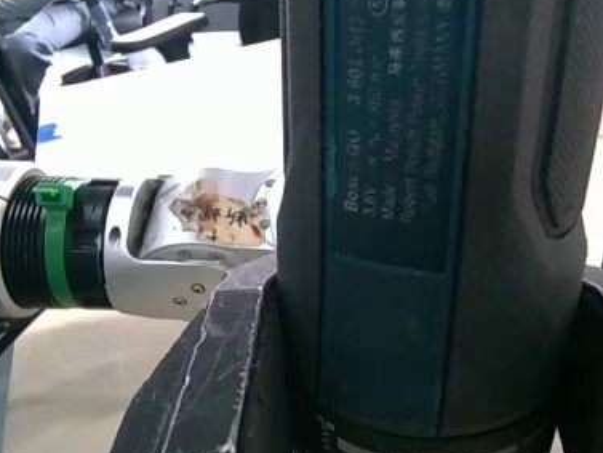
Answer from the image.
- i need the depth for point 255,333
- 7.1cm
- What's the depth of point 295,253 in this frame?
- 7.2cm
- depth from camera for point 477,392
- 7.0cm
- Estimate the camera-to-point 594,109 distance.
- 6.0cm
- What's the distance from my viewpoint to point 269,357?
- 7.3cm
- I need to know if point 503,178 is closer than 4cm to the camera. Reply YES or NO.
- NO
